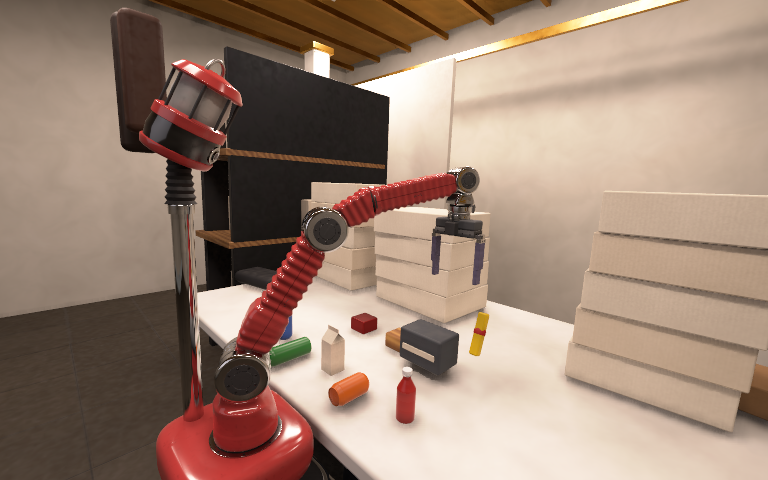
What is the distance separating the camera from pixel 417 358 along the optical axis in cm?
116.5

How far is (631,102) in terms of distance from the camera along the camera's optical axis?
3.206m

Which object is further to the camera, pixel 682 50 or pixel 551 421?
pixel 682 50

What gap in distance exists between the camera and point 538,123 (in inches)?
150.18

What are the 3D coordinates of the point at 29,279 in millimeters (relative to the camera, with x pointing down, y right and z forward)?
(421, -3779, 3559)

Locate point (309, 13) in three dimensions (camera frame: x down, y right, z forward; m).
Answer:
(-2.855, -0.939, 4.207)

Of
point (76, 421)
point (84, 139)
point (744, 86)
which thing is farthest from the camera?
point (84, 139)

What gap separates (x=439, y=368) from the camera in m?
1.107

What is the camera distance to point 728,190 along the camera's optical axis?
9.196 feet

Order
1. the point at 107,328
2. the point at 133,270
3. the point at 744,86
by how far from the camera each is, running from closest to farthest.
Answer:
the point at 744,86
the point at 107,328
the point at 133,270

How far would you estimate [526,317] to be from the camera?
1745mm

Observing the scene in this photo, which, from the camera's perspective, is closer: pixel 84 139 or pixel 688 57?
pixel 688 57

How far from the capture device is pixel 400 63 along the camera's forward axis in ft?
16.897

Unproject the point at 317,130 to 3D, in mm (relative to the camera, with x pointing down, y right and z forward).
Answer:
(-901, -547, 2748)

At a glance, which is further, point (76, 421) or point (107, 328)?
point (107, 328)

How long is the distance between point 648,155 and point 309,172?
3145 mm

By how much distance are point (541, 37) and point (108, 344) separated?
475.9 cm

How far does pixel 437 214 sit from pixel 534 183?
2837 millimetres

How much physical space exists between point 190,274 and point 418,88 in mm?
3203

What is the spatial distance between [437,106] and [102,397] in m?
3.572

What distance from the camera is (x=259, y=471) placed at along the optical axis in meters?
0.766

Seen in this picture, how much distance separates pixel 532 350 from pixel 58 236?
4.806 m

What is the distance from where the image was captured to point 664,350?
38.83 inches
